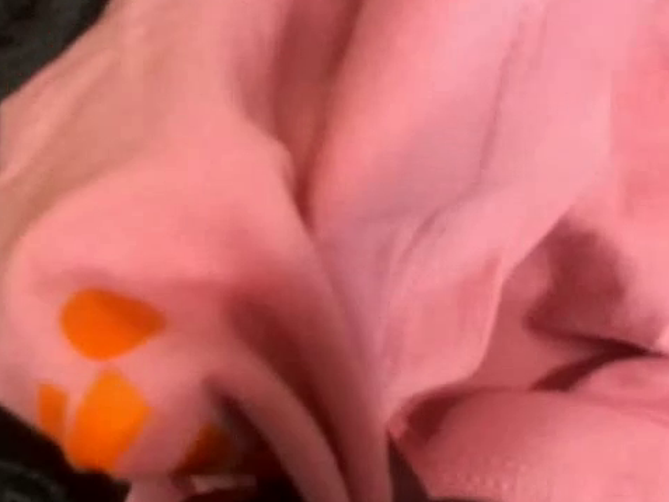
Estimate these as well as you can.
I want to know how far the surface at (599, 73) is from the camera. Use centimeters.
It's roughly 17.2 cm from the lens.
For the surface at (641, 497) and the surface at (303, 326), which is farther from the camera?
The surface at (641, 497) is further away.
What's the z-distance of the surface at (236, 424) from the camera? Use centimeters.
It's about 13.1 cm away.
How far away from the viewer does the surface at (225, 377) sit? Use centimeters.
Approximately 12.7 cm.
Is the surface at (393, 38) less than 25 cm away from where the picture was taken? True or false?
true
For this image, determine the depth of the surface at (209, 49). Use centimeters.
It's 14.2 cm away.
